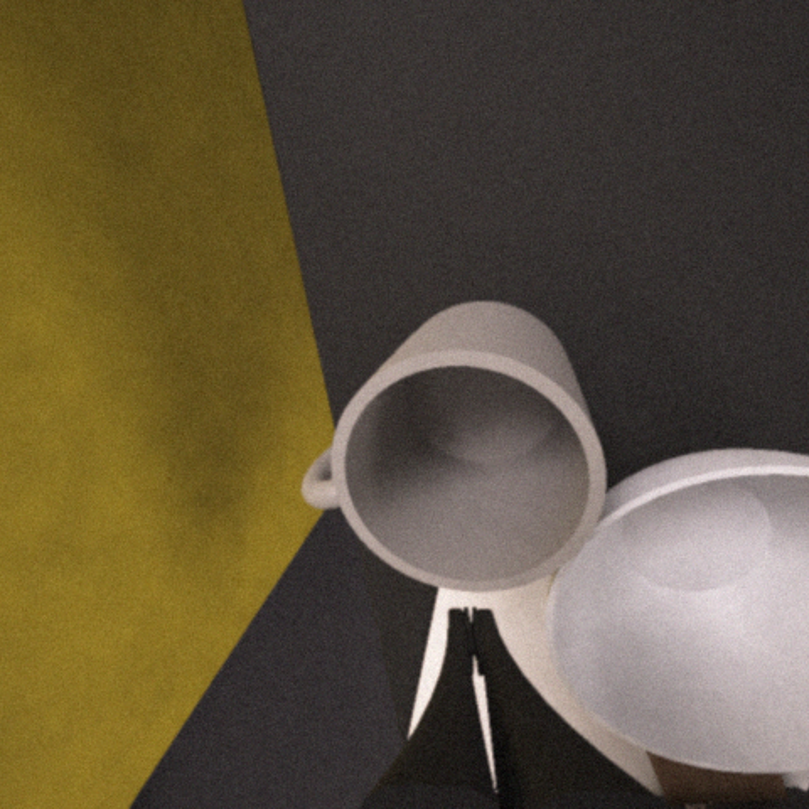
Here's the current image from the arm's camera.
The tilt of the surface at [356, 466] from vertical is 0 degrees.
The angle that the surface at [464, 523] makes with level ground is 89 degrees.
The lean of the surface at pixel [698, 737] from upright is 12 degrees.
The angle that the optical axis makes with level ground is 65 degrees.
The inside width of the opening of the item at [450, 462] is 0.07 metres.
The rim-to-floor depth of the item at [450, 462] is 0.08 metres.
